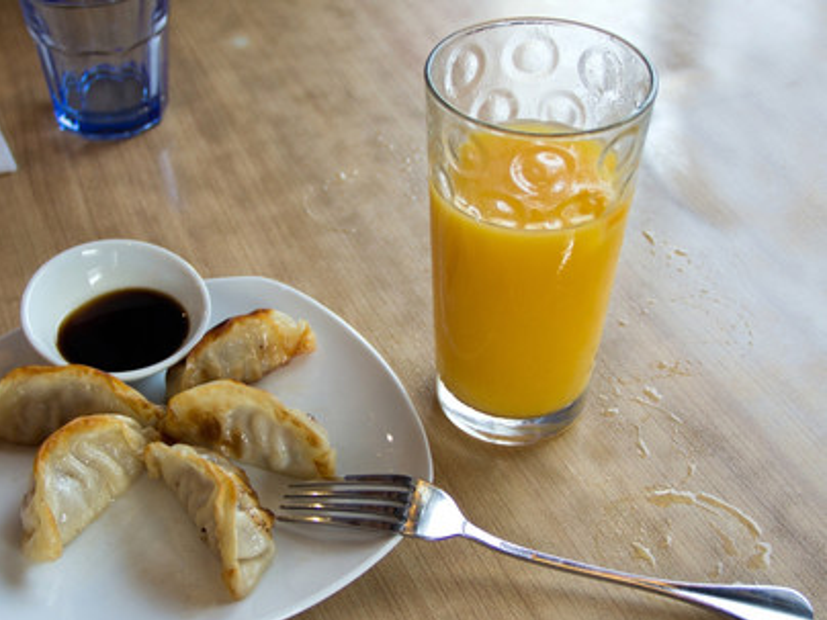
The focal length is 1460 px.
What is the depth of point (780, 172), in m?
0.65
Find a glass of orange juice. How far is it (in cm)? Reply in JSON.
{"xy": [529, 215], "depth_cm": 47.6}
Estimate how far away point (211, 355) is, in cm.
54.0
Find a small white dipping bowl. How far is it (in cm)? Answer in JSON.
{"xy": [105, 279], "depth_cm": 58.6}
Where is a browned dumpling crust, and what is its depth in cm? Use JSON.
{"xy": [56, 402], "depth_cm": 52.6}
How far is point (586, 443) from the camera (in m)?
0.54
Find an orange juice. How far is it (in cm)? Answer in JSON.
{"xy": [523, 271], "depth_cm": 48.7}
